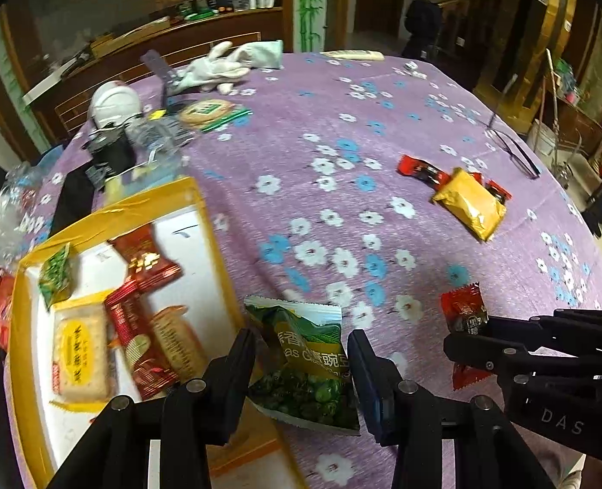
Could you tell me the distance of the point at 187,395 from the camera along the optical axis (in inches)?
2.62

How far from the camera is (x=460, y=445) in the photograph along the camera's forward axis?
52mm

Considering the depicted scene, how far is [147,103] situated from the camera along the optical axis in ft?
1.278

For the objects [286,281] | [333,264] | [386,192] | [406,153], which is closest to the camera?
[286,281]

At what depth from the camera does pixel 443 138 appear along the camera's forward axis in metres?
0.336

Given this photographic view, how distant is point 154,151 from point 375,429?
328 mm

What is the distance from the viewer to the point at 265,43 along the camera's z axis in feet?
1.286

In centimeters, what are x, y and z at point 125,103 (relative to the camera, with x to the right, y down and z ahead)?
(-26.9, -22.5, 29.9)

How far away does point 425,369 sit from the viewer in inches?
6.44

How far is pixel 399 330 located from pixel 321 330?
0.328 ft

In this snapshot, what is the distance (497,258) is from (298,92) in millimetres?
372

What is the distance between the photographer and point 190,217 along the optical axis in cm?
23.7

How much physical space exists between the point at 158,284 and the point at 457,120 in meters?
0.502

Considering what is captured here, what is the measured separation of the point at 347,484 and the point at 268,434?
0.066 meters

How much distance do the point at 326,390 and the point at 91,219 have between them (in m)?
0.245

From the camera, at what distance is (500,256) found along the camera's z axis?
223mm

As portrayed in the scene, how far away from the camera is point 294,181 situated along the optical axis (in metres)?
0.263

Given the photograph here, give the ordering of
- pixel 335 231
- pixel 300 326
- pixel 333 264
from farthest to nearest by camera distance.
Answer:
pixel 335 231 > pixel 333 264 > pixel 300 326

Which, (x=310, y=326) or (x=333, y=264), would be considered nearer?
(x=310, y=326)

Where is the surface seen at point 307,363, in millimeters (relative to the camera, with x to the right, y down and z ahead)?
(2, 48, 99)

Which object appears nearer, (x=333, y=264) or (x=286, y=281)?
(x=286, y=281)

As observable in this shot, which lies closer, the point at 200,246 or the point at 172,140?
the point at 200,246

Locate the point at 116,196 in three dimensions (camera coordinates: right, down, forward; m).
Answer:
(-0.217, -0.062, 0.255)
